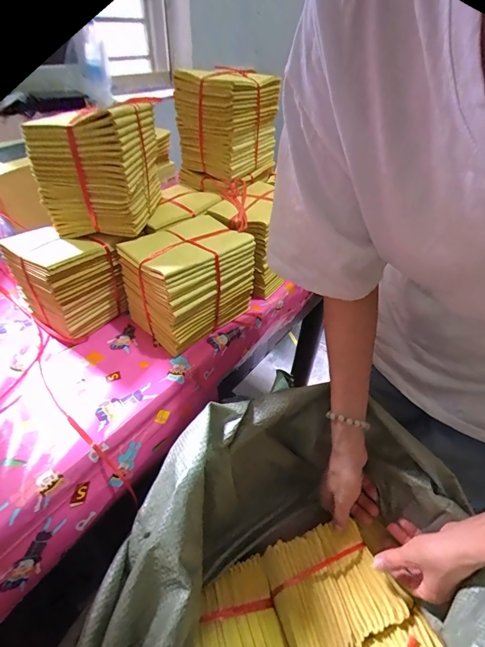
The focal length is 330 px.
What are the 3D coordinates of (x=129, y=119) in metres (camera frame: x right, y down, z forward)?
(-0.142, -0.256, 0.416)

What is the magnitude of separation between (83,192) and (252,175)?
1.099 ft

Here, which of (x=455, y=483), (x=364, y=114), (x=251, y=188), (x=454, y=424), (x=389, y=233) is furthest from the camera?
(x=251, y=188)

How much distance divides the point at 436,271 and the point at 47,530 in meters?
0.475

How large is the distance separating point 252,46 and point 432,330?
141.6cm

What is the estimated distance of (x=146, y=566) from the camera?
306mm

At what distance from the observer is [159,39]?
4.200 ft

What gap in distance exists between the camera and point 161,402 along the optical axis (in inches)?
17.54

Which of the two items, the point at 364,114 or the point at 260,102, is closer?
the point at 364,114

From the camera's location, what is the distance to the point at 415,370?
54.3cm

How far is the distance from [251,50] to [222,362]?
140.6 cm

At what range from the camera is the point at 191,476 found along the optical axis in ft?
1.125

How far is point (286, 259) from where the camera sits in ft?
1.304

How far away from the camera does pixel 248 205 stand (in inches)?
22.21

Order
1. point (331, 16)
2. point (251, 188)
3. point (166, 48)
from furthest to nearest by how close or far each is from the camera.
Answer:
point (166, 48) → point (251, 188) → point (331, 16)

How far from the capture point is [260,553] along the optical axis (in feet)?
1.497

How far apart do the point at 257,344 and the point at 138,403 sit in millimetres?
250

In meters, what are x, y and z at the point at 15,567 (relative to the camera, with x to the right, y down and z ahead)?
(-0.235, 0.253, 0.344)

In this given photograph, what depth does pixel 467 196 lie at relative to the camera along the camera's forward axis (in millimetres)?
214

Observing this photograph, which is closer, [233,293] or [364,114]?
[364,114]

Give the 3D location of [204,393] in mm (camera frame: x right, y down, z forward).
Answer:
(-59, 109, 517)

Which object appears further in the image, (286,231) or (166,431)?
(166,431)

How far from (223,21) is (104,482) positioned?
5.105 feet
